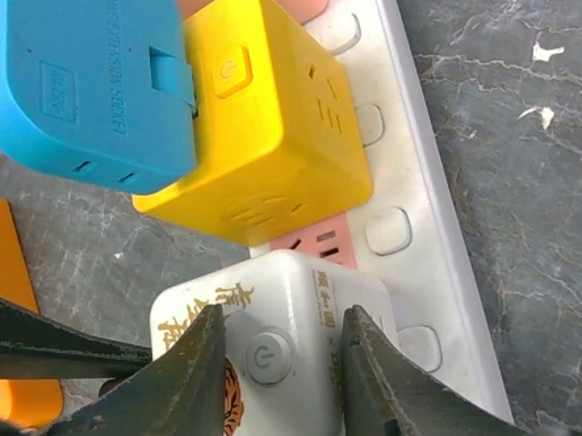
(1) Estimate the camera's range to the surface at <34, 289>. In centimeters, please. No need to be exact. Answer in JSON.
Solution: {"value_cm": 34}
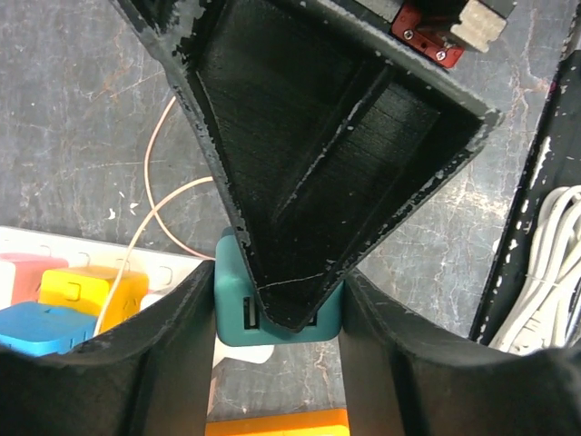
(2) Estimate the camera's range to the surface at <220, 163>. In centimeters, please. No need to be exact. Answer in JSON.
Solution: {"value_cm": 9}
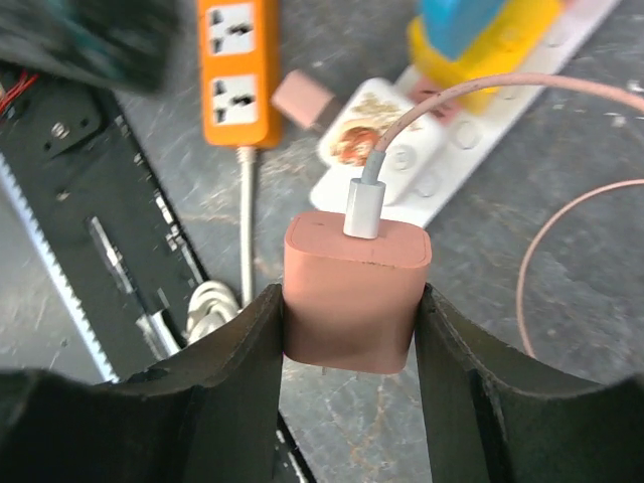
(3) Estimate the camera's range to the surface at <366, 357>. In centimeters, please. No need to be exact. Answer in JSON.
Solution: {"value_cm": 13}
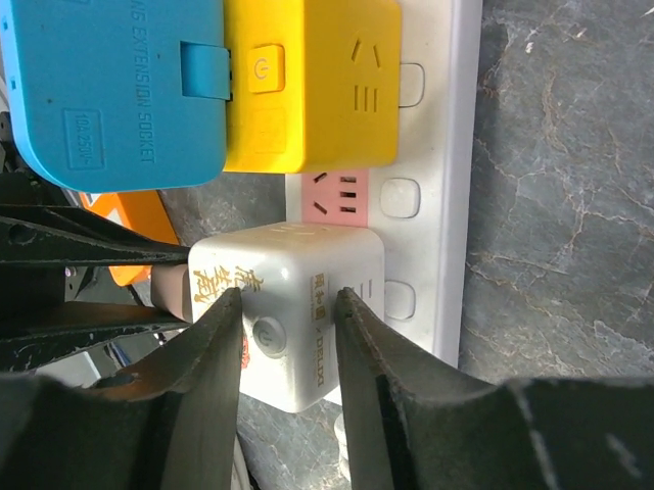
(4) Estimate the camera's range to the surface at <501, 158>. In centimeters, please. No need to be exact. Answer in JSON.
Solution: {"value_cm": 18}
